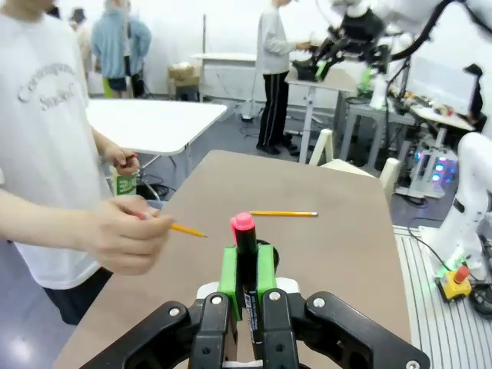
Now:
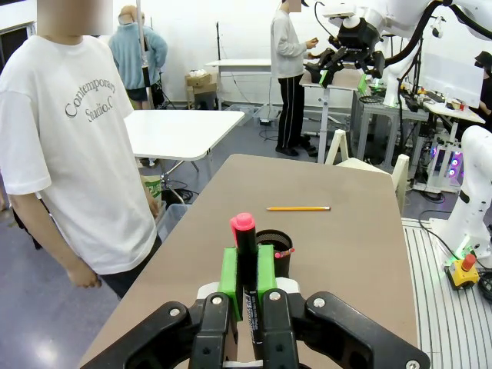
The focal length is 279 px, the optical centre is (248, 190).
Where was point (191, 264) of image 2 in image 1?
[163, 272]
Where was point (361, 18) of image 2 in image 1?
[368, 8]
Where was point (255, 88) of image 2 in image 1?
[238, 83]
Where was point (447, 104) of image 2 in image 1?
[435, 109]
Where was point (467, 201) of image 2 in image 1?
[461, 211]
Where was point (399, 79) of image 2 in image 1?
[387, 82]
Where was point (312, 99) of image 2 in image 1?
[296, 97]
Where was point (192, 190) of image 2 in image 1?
[169, 186]
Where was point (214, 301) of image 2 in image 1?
on the gripper
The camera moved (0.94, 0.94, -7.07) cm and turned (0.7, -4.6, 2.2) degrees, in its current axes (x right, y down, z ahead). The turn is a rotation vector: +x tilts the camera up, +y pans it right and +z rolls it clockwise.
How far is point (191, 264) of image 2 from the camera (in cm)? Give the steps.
Match in image 1: (163, 272)
Lens distortion: too large to triangulate
Depth by eye ≈ 61.3 cm
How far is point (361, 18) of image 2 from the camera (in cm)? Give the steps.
Match in image 1: (368, 8)
Lens distortion: too large to triangulate
Depth by eye ≈ 48.9 cm
